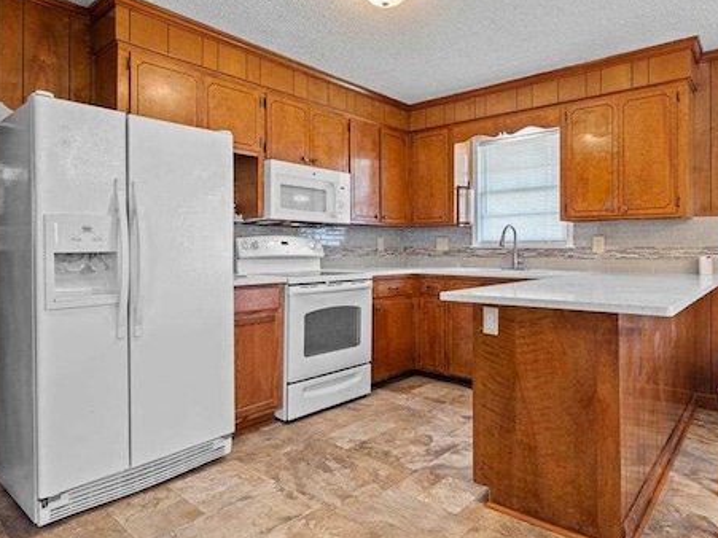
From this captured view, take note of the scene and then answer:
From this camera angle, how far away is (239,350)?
117 inches

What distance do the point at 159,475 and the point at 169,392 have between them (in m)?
0.38

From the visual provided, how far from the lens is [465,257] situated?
4.55 metres

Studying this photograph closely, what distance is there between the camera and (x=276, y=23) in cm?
296

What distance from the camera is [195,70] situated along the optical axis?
3057mm

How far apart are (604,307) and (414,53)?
7.92 ft

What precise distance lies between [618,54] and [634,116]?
0.44 m

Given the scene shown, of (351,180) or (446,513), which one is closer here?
(446,513)

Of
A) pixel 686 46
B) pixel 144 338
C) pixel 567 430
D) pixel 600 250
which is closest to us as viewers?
pixel 567 430

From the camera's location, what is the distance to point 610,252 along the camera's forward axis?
12.0 feet

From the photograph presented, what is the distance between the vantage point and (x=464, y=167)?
437 cm

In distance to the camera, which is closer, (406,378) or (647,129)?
(647,129)

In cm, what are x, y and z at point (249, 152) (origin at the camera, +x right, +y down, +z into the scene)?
(-72, -78, 338)

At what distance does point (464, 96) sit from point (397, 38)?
1.31 m

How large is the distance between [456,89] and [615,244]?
1827mm

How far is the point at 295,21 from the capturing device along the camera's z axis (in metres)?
2.93

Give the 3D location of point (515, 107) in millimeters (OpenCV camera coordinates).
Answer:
(1272, -1316, 3933)

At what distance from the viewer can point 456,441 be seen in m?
2.83

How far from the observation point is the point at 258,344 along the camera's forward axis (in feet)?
10.1

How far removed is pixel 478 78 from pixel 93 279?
3.07 metres

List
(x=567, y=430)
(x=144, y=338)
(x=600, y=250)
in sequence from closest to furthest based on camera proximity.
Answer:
(x=567, y=430) < (x=144, y=338) < (x=600, y=250)

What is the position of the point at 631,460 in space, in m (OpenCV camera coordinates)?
(1.03, 0.72, 1.85)

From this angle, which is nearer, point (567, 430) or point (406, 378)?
point (567, 430)
